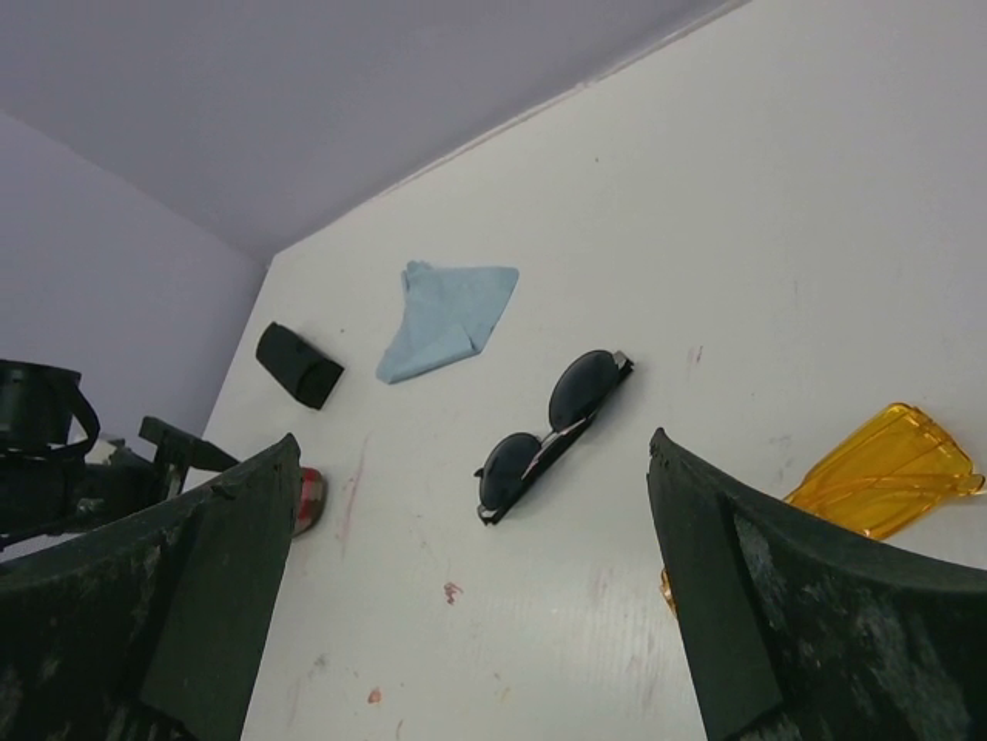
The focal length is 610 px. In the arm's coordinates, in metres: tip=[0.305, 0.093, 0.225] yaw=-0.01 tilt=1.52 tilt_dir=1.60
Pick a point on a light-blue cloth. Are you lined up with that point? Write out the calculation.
Light-blue cloth: pixel (454, 304)
Going straight down, the gripper lands at: (770, 621)
Error right in the image ≈ -0.203 m
Error up in the image ≈ 0.309 m
Image right, in the arm's axes = (cos(yaw), sin(yaw)) = (cos(-0.01), sin(-0.01)) = (1.000, -0.010)
Image up, in the arm's axes = (-sin(yaw), cos(yaw)) = (0.010, 1.000)
Move = error right × image right + error up × image up = -0.203 × (1.000, -0.010) + 0.309 × (0.010, 1.000) = (-0.200, 0.311) m
New position = tip + move = (0.305, 0.093) + (-0.200, 0.311) = (0.105, 0.404) m
Length of the move = √((-0.200)² + 0.311²) = 0.370 m
Lined up (within 0.02 m)? 0.370 ≥ 0.02, so no
